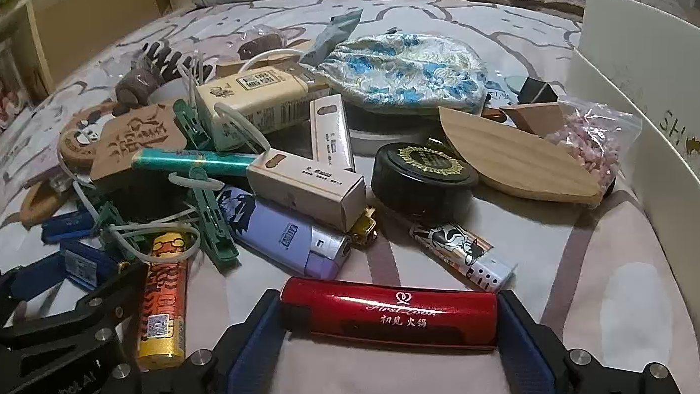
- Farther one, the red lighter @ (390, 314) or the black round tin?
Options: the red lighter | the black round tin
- the black round tin
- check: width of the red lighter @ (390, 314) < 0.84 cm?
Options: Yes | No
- No
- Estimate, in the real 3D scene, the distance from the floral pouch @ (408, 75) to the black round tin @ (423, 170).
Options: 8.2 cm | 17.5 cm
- 8.2 cm
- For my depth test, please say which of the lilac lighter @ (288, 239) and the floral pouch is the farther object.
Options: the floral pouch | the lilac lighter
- the floral pouch
